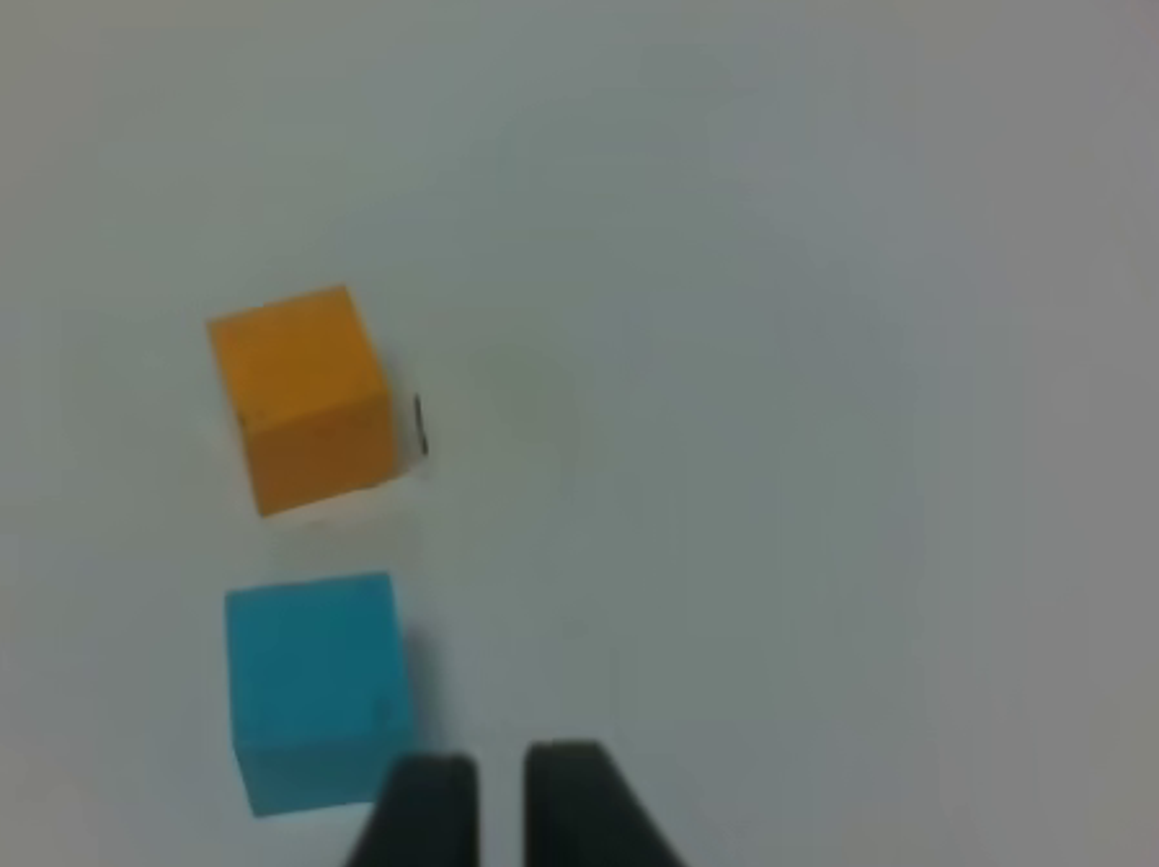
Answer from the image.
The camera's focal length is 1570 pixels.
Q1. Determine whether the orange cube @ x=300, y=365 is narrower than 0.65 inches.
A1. no

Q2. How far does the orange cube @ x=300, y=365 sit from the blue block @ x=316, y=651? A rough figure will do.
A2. approx 3 inches

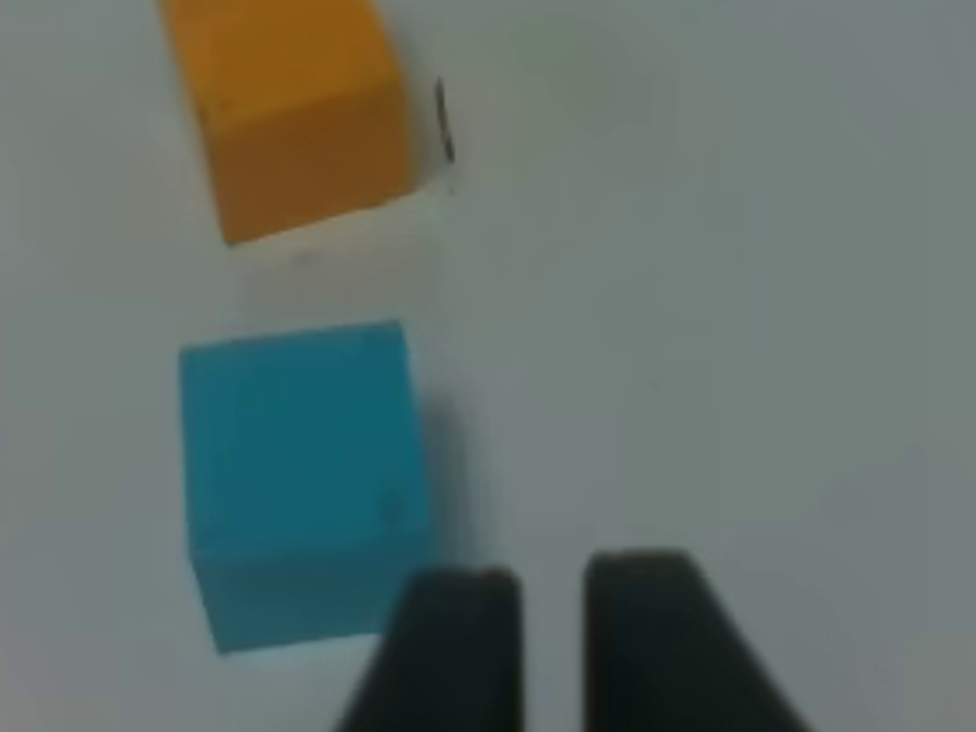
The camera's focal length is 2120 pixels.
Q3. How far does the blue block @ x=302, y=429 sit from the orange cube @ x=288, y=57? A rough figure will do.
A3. approx 3 inches

